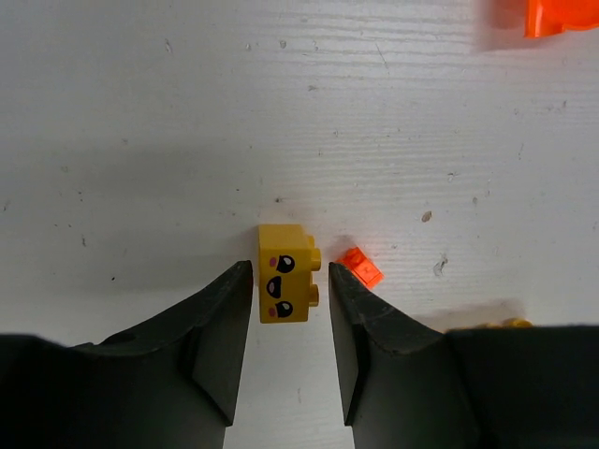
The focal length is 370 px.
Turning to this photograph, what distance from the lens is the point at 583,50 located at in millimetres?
159

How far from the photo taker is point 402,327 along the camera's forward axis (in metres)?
0.080

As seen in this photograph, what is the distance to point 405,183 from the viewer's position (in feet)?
0.545

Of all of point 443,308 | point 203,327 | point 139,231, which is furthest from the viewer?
point 443,308

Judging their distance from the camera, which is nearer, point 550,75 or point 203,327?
point 203,327

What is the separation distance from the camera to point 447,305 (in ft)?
0.619

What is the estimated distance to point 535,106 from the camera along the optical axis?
163 millimetres

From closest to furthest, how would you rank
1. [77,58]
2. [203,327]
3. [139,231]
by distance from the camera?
[203,327] < [77,58] < [139,231]

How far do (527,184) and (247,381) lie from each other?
168mm

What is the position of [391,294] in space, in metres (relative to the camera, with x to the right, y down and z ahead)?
(0.045, 0.032, 0.182)

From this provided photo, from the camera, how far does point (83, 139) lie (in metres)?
0.143

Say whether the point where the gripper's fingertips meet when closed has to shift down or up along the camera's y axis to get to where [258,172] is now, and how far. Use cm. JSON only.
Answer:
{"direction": "up", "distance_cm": 4.1}

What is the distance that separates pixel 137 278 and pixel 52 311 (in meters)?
0.041

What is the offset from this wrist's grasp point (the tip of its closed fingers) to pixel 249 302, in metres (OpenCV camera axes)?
(-0.015, 0.013, -0.004)

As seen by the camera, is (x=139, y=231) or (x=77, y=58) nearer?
(x=77, y=58)

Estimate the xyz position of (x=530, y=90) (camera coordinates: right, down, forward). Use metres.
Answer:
(0.101, -0.062, 0.161)

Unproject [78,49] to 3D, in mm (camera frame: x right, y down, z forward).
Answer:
(-83, -67, 134)

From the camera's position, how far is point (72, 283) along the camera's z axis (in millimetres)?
160

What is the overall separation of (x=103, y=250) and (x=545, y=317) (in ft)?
0.744

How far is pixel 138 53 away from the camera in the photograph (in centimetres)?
13.7

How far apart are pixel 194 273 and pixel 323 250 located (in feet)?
0.196

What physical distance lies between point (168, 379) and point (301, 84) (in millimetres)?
123

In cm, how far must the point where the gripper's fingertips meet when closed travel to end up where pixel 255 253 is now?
2.4

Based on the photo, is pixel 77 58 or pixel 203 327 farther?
pixel 77 58

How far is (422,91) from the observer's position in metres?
0.155

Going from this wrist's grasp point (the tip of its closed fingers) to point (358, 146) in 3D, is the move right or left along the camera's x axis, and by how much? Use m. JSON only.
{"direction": "right", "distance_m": 0.030}

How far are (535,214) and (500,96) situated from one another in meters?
0.062
